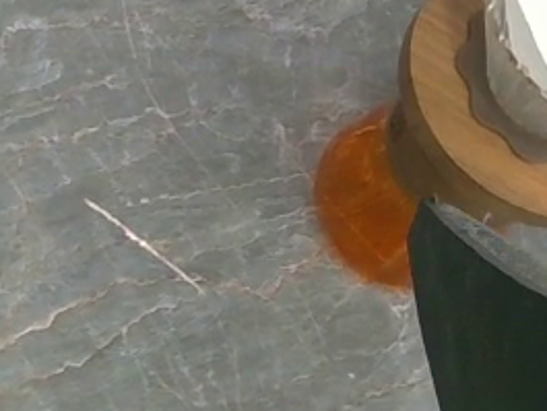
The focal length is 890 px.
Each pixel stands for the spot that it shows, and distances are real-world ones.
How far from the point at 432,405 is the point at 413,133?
15.8cm

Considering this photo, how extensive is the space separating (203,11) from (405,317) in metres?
0.18

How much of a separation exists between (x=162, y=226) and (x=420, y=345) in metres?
0.13

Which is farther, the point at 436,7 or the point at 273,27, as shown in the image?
the point at 273,27

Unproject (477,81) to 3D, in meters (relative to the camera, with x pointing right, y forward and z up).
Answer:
(0.068, 0.308, 0.042)

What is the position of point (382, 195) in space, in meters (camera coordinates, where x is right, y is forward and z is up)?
(0.046, 0.391, 0.005)

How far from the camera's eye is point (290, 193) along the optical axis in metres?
0.43

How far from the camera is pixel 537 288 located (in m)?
0.11

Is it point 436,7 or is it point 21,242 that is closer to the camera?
point 436,7

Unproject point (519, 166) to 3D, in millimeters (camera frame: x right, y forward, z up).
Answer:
(80, 302, 14)

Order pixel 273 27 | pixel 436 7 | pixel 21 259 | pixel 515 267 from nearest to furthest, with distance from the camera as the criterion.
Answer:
1. pixel 515 267
2. pixel 436 7
3. pixel 21 259
4. pixel 273 27

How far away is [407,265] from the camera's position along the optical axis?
16.81 inches

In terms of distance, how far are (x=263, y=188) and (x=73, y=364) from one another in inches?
4.74

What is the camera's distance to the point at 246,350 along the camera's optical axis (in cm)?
40.7

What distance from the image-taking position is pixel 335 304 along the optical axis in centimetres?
42.3

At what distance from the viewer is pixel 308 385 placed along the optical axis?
409 mm

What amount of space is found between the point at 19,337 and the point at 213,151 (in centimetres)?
12.5

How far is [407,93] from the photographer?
1.017ft

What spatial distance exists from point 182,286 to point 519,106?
0.18 meters

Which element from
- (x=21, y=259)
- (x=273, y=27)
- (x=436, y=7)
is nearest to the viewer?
(x=436, y=7)

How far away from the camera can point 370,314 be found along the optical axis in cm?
42.6

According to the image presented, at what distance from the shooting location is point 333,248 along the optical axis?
0.43m
